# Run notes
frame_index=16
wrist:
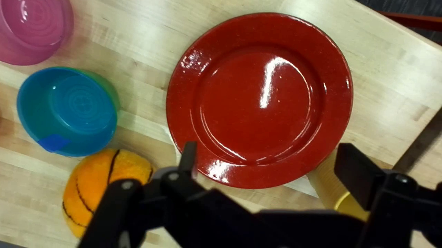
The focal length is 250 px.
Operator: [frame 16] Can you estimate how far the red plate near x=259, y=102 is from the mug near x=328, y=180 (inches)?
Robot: 5.8 inches
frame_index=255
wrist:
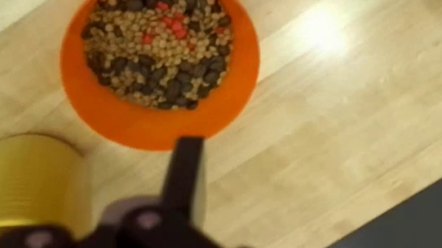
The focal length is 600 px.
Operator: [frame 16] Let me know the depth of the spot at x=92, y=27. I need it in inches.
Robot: 13.1 inches
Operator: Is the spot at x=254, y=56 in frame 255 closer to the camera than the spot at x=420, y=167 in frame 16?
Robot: yes
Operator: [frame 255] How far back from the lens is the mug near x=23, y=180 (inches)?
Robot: 14.9 inches
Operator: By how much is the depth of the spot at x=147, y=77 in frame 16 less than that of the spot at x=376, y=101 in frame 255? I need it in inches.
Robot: 3.8 inches
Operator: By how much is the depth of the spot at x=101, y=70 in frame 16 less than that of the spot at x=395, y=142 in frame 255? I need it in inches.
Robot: 4.9 inches
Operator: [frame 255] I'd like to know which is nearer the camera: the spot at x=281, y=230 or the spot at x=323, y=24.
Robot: the spot at x=323, y=24
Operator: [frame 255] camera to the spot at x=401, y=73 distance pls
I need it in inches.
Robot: 17.6 inches
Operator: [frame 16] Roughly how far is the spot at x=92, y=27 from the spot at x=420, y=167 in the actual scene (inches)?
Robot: 22.0 inches
